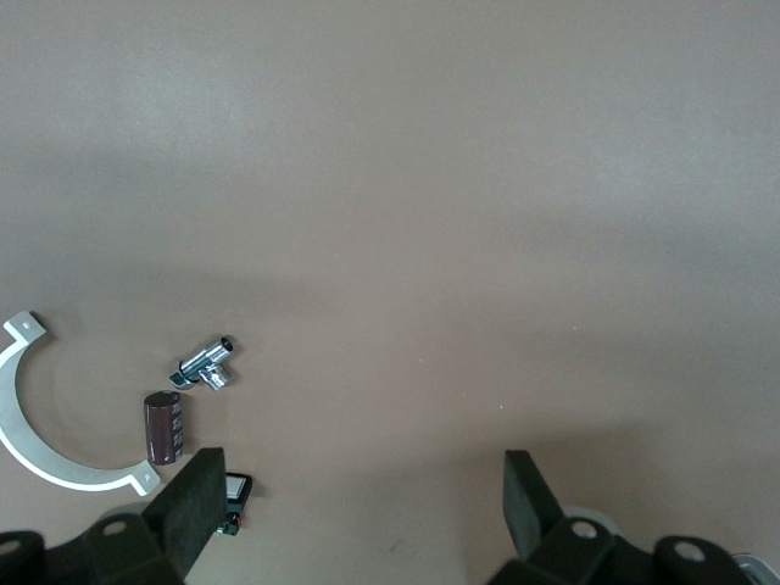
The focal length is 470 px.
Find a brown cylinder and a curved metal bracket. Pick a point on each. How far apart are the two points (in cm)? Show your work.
Brown cylinder: at (162, 427), depth ~ 42.0 cm
Curved metal bracket: at (49, 452), depth ~ 45.6 cm
Gap in the image plane ~ 13.4 cm
Depth gap = 45.6 - 42.0 = 3.6 cm
Total distance = sqrt(gap in the image plane**2 + depth gap**2) = sqrt(13.4**2 + 3.6**2) = 13.9 cm
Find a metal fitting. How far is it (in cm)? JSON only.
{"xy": [205, 363], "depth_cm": 40.7}
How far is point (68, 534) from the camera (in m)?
0.487
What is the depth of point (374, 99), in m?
0.361
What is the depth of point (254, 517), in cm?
47.1
